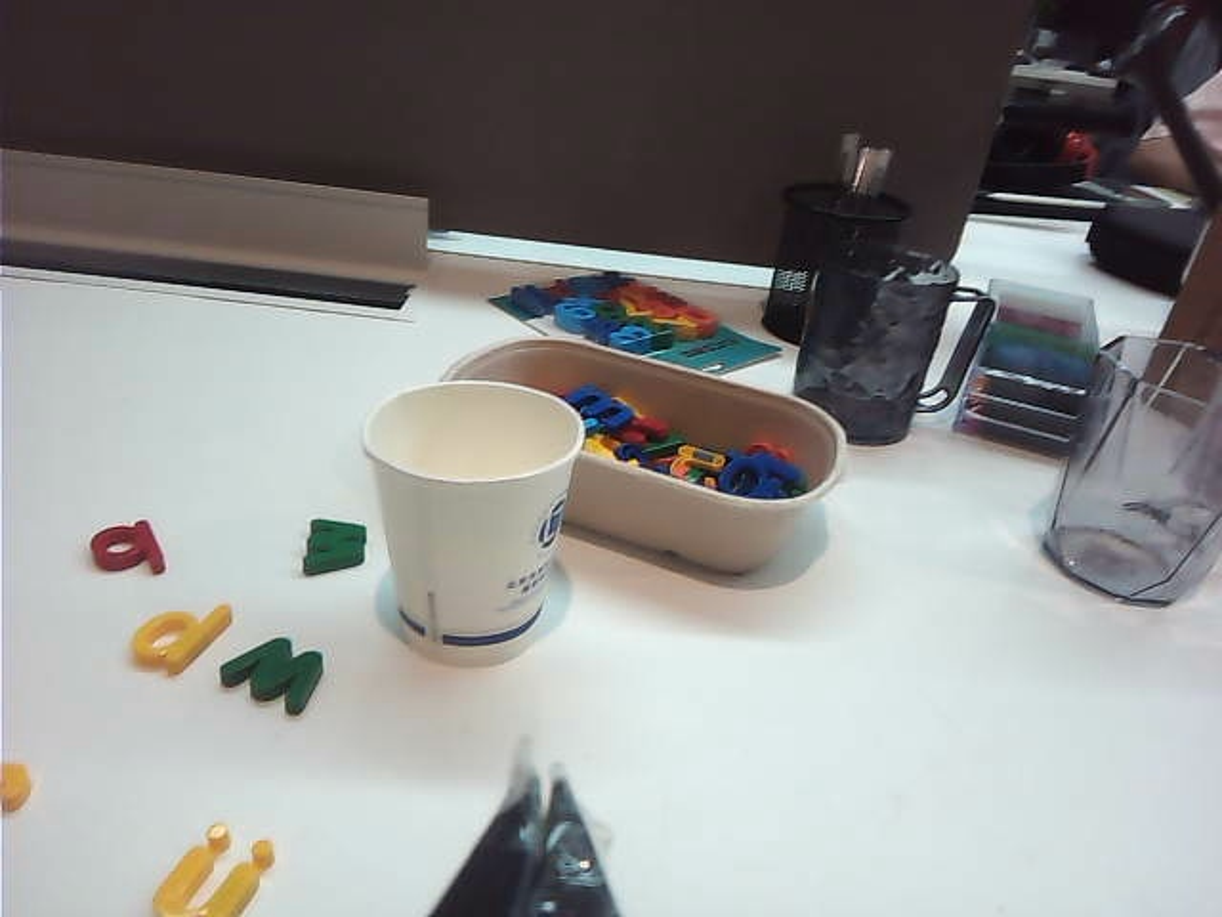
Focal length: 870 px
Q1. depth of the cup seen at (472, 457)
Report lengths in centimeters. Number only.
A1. 33.2

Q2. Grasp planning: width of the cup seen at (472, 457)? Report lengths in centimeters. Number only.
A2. 5.8

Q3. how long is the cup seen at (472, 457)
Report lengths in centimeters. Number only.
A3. 10.3

